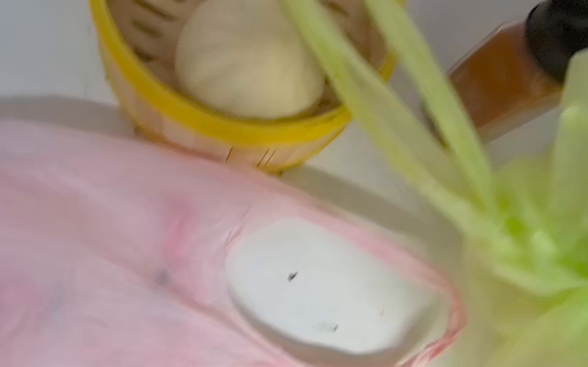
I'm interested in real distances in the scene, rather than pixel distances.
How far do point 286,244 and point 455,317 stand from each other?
105 millimetres

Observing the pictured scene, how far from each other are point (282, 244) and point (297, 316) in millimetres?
37

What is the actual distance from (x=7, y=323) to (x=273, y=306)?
13.0 cm

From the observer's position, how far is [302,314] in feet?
0.84

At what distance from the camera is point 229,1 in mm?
209

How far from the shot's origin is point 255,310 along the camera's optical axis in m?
0.25

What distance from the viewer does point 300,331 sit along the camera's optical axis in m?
0.26

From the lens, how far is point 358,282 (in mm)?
269

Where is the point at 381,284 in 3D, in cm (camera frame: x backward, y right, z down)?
(-27.2, 5.0, 5.4)

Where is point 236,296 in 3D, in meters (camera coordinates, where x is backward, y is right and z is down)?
(-0.250, -0.031, 0.057)

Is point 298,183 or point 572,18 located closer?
point 572,18

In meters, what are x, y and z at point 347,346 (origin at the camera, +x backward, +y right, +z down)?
(-0.258, 0.028, 0.083)

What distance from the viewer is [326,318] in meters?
0.26

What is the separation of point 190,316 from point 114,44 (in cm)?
12.9

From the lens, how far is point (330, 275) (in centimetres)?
26.5

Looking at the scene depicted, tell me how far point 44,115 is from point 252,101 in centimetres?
12.5

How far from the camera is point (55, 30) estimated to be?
256 mm

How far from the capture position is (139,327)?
0.23m

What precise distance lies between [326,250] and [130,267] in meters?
0.11
